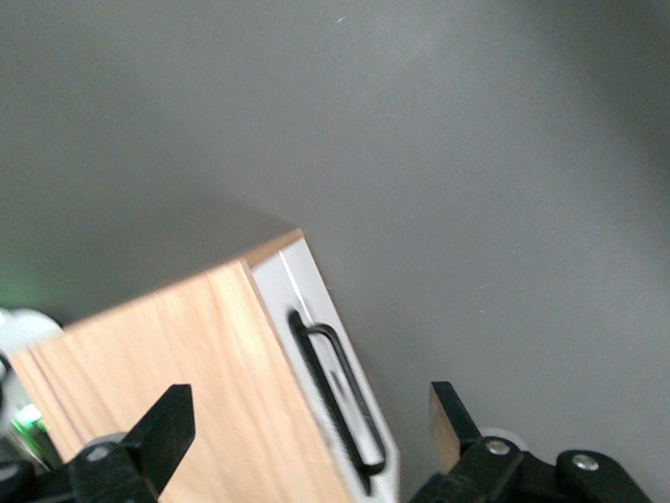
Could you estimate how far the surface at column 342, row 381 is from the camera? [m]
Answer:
approx. 0.425 metres
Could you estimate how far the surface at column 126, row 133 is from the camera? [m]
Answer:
approx. 0.544 metres
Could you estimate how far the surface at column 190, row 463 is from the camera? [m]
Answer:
approx. 0.372 metres
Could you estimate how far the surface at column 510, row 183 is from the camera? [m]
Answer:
approx. 0.485 metres
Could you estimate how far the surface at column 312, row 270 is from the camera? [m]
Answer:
approx. 0.495 metres
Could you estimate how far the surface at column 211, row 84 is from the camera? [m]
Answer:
approx. 0.514 metres
